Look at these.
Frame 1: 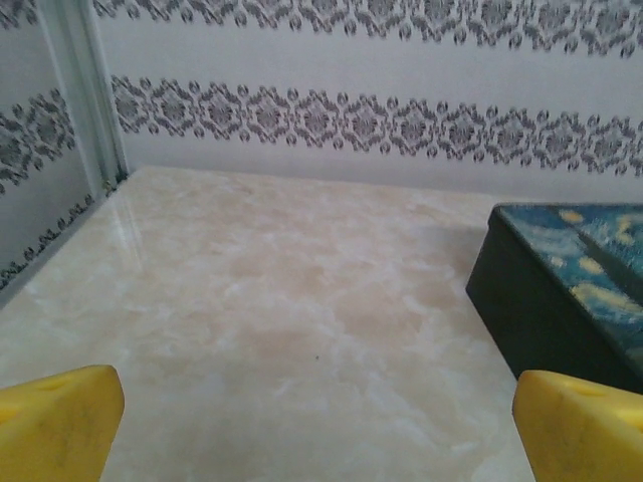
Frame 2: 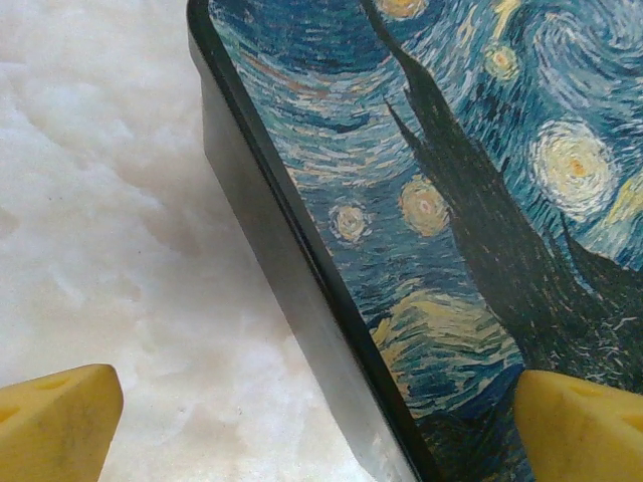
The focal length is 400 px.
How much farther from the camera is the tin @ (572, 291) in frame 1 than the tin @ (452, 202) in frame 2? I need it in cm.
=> 12.7 centimetres.
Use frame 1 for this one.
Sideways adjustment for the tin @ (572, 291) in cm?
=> Right 15.2 centimetres.
